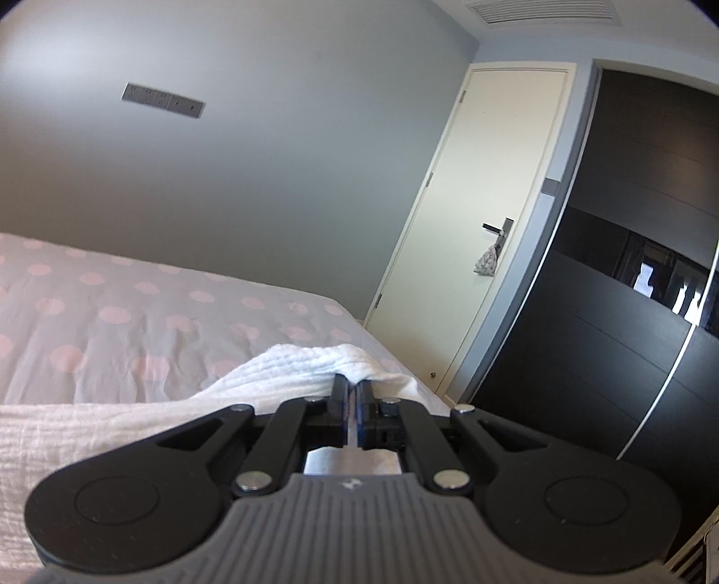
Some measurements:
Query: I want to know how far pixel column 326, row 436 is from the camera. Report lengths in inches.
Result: 3.6 in.
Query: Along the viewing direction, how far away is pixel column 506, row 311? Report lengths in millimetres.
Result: 1592 mm.
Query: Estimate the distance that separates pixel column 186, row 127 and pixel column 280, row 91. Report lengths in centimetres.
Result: 52.4 cm.
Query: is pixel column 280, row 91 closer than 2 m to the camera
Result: Yes.
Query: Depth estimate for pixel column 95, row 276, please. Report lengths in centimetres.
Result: 65.6 cm.
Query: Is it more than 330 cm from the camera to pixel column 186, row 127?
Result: No.
